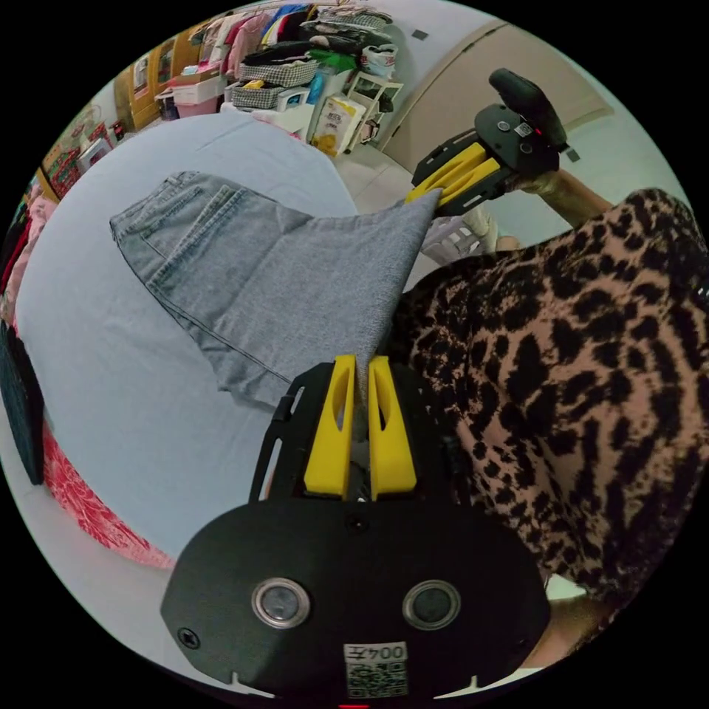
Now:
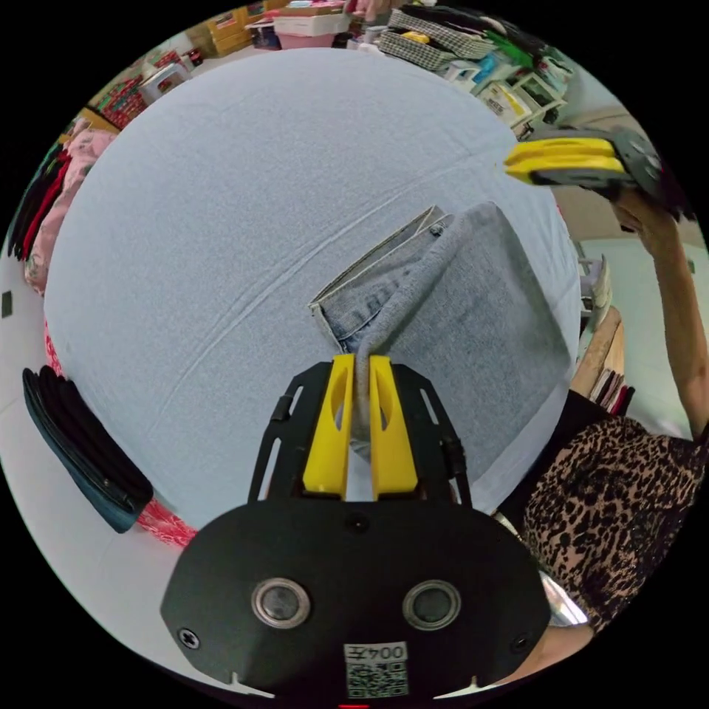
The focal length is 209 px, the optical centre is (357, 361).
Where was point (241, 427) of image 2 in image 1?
[192, 371]
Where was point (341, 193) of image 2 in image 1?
[252, 208]
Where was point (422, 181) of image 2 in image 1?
[301, 195]
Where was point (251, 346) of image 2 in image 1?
[201, 298]
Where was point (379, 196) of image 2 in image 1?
[274, 206]
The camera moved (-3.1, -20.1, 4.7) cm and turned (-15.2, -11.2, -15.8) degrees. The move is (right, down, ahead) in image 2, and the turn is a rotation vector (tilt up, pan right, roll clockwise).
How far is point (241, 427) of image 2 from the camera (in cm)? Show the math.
In image 1: (192, 371)
Lens distortion: too large to triangulate
Depth: about 23.5 cm
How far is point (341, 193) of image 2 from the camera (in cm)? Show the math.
In image 1: (252, 208)
Lens distortion: too large to triangulate
Depth: about 17.7 cm
